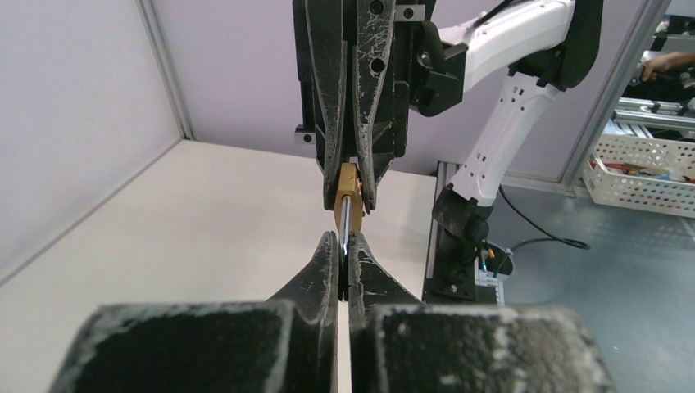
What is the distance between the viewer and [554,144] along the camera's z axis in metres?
0.797

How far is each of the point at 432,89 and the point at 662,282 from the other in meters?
0.606

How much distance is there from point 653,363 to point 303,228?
0.593 metres

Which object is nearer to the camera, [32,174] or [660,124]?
[32,174]

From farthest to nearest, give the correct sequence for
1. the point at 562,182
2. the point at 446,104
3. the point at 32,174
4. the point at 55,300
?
1. the point at 562,182
2. the point at 32,174
3. the point at 55,300
4. the point at 446,104

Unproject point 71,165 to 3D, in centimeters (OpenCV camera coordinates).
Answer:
(-56.8, -6.6, 71.4)

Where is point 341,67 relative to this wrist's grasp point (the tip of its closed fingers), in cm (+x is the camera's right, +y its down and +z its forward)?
(-0.3, -8.9, 4.2)

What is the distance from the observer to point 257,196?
2.589 feet

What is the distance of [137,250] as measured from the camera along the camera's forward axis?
66.5 cm

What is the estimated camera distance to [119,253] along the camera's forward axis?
0.660 m

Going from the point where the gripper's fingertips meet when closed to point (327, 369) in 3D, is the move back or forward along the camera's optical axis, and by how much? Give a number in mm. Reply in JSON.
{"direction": "back", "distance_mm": 92}

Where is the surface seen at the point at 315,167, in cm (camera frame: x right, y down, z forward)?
(-8.5, -7.6, 88.1)

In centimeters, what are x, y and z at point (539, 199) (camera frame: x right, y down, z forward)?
(42.6, 0.3, 78.2)

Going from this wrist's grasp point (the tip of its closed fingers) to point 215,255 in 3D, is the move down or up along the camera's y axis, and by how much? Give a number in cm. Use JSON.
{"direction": "down", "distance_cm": 9.1}

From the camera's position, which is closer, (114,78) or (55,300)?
(55,300)

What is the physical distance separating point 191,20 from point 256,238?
550 mm

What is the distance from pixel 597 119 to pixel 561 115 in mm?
66

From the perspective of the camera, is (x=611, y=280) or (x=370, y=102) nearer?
(x=370, y=102)

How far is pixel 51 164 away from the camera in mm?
675

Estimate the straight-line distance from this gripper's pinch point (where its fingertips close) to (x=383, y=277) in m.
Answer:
0.055

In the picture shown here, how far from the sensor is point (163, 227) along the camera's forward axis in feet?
2.347

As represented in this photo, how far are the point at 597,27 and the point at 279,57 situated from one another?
63.1 centimetres

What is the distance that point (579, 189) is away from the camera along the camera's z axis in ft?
2.652

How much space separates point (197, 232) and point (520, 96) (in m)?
0.619

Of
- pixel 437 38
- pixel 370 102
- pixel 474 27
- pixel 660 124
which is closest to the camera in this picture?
pixel 370 102

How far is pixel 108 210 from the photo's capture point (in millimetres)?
756

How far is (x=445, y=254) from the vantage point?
62.3 centimetres
